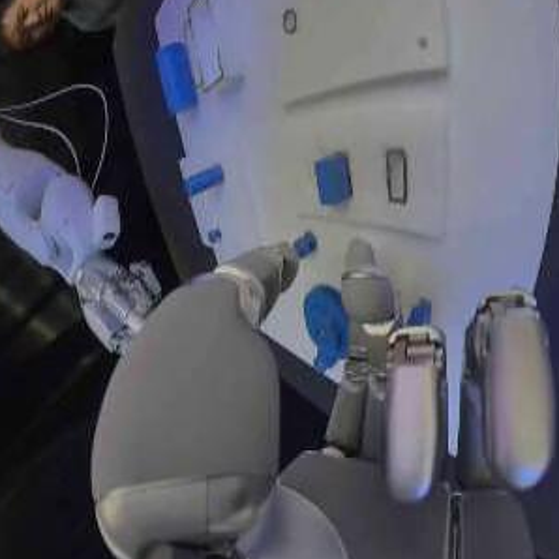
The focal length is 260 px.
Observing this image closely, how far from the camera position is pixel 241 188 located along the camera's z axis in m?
0.256

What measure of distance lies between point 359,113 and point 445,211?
0.063 meters

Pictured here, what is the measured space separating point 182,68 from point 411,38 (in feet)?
0.794

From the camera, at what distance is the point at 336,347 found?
0.208 metres

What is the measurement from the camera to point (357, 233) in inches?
6.58

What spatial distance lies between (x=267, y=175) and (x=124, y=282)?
0.798 ft

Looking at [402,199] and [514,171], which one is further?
[402,199]

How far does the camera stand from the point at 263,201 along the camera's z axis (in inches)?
9.30

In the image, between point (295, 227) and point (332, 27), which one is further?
point (295, 227)

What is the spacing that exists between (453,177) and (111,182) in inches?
30.24

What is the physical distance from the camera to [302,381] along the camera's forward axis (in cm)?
37.0

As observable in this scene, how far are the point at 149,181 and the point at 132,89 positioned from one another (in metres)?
0.192

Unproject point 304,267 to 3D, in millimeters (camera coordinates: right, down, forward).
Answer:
(23, -9, 231)

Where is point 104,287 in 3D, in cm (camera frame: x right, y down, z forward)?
(-23.0, 0.4, 29.2)

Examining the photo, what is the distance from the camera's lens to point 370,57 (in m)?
0.105

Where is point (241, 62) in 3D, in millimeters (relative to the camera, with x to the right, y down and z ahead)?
(-35, -142, 182)

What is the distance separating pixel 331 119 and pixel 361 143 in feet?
0.083

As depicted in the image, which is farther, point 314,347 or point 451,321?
point 314,347

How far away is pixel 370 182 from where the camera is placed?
0.135 metres

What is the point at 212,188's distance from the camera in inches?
11.97

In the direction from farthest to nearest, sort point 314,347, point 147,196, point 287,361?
point 147,196
point 287,361
point 314,347

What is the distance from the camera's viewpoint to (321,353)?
0.224 m

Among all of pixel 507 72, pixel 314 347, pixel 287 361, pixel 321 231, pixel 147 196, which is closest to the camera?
pixel 507 72
